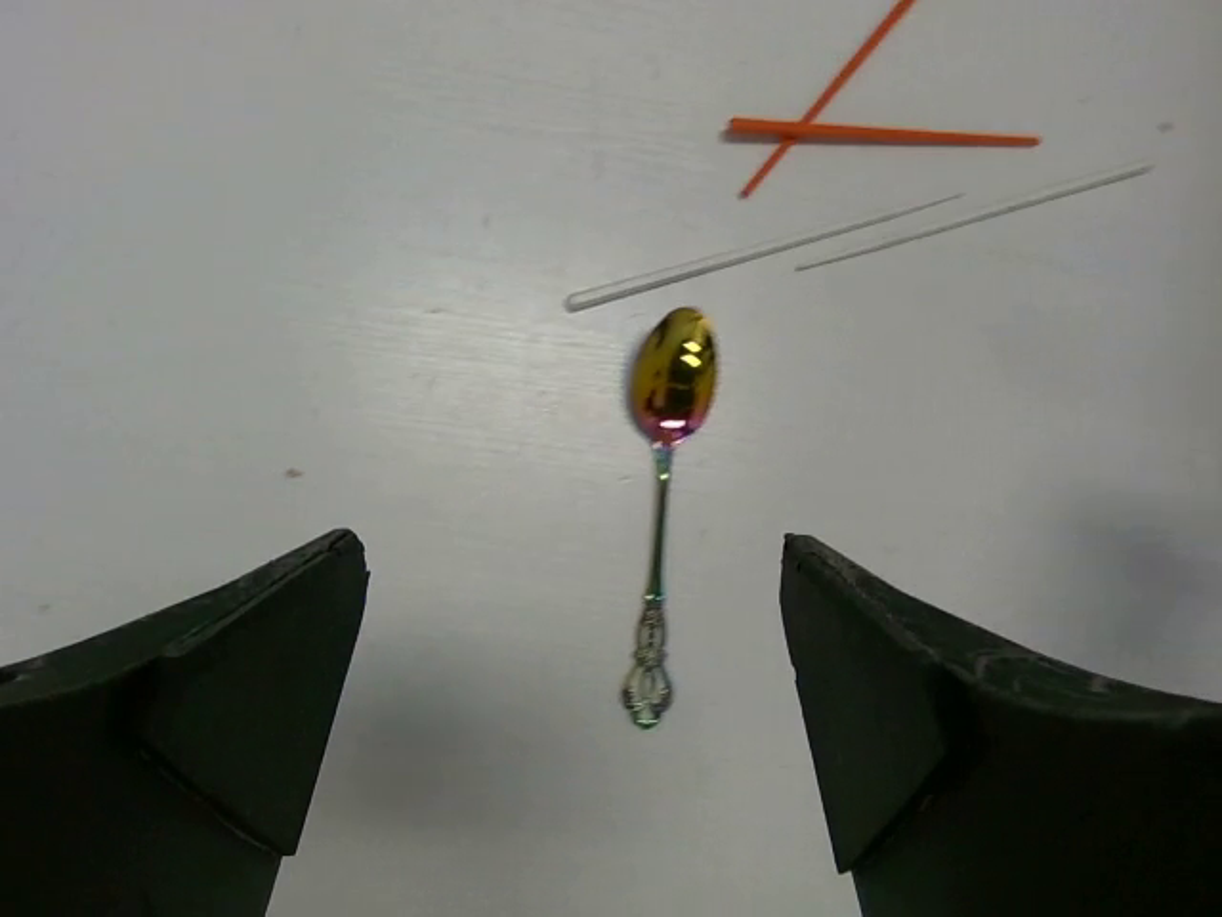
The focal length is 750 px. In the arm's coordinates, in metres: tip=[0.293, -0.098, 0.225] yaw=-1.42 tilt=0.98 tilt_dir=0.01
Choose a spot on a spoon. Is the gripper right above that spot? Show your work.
Spoon: pixel (673, 383)
Going straight down, the gripper lands at: (498, 537)
Gap right in the picture: about 0.079 m
Gap up in the picture: about 0.072 m
Picture right, in the arm's axes = (cos(yaw), sin(yaw)) = (cos(-1.42), sin(-1.42)) = (0.150, -0.989)
Picture up, in the arm's axes = (-sin(yaw), cos(yaw)) = (0.989, 0.150)
Move = gap right * picture right + gap up * picture up = 0.079 * (0.150, -0.989) + 0.072 * (0.989, 0.150) = (0.083, -0.067) m
New position = tip + move = (0.293, -0.098) + (0.083, -0.067) = (0.376, -0.165) m
Distance to move = sqrt(0.083^2 + (-0.067)^2) = 0.107 m
Lined up (within 0.02 m)? 0.107 >= 0.02, so no
